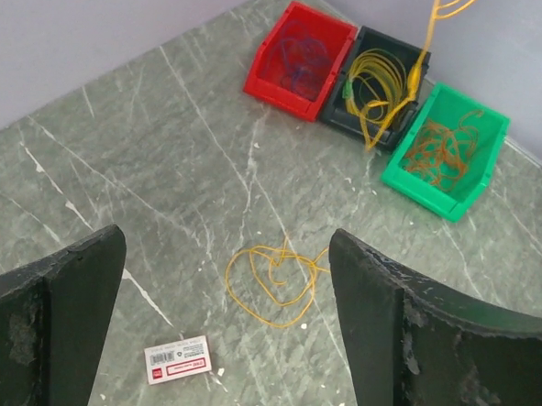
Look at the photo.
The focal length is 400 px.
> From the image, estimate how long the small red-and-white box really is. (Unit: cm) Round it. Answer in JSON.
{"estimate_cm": 7}
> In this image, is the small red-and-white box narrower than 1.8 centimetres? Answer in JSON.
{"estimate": false}
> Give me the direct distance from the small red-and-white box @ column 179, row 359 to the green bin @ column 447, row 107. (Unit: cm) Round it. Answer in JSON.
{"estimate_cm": 53}
